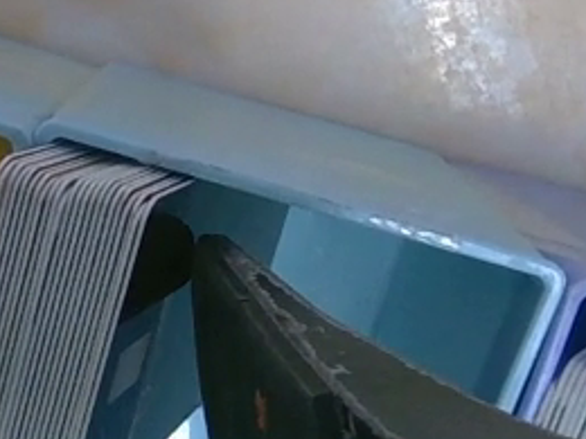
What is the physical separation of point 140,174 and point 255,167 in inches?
0.73

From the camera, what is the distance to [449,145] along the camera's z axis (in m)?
0.213

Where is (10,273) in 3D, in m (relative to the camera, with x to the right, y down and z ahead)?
(-0.036, 0.007, 0.122)

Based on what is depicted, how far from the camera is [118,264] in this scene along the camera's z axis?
0.400ft

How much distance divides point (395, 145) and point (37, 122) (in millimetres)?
91

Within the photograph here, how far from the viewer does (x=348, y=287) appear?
21.3 cm

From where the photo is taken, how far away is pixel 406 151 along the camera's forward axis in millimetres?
203

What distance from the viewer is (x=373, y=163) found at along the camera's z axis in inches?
7.01

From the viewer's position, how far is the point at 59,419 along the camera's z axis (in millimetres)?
126

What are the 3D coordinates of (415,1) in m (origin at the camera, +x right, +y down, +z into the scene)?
(0.024, -0.044, 0.204)

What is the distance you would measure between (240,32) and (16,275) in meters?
0.096

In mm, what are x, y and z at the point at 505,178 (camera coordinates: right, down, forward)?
(40, -9, 209)

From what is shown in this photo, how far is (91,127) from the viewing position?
136 mm

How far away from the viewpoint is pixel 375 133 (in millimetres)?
211

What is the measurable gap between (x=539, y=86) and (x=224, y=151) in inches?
3.51

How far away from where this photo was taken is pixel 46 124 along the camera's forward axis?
133 mm
